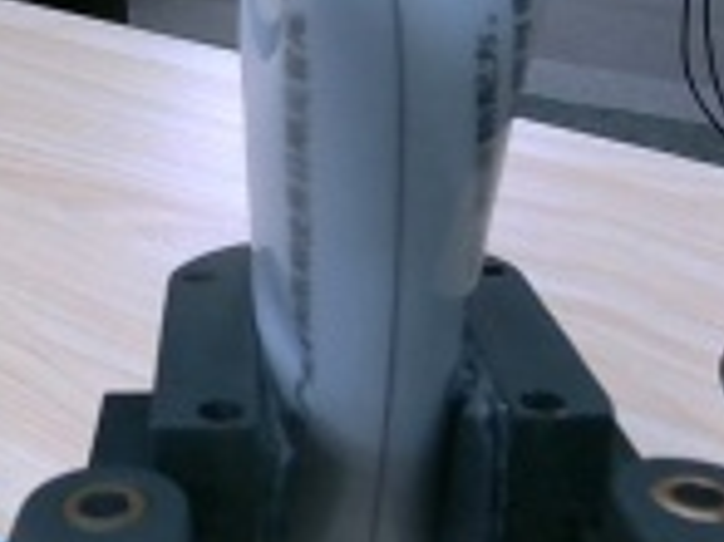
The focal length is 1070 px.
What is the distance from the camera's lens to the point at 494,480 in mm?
78

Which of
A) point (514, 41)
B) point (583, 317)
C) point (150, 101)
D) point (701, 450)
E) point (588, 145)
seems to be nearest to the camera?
point (514, 41)

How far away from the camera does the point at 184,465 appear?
0.250ft

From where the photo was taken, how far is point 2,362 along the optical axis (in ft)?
1.032

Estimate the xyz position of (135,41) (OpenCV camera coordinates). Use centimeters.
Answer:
(-9.9, -10.0, 45.8)

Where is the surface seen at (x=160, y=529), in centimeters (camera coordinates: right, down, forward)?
(-1.3, 1.6, 6.7)

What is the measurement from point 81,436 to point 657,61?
4.421 feet

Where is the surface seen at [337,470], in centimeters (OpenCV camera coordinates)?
(-0.2, 1.5, 8.4)

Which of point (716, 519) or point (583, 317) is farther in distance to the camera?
point (583, 317)

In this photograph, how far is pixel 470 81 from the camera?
0.229 feet

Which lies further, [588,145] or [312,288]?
[588,145]

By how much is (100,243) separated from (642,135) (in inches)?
49.28

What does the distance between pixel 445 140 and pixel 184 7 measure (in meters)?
1.897

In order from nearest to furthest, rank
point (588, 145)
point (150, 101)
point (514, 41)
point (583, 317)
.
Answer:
1. point (514, 41)
2. point (583, 317)
3. point (588, 145)
4. point (150, 101)

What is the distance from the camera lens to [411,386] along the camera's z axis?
0.081m

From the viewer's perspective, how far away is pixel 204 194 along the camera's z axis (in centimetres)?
37.3

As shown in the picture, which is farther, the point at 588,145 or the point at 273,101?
the point at 588,145

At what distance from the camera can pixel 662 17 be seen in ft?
4.795

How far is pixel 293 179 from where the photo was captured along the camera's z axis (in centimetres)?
7.4

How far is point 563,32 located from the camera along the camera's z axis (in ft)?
5.054

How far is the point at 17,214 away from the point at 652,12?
4.091 ft

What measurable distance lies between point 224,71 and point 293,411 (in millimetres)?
367

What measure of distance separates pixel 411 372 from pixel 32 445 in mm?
232
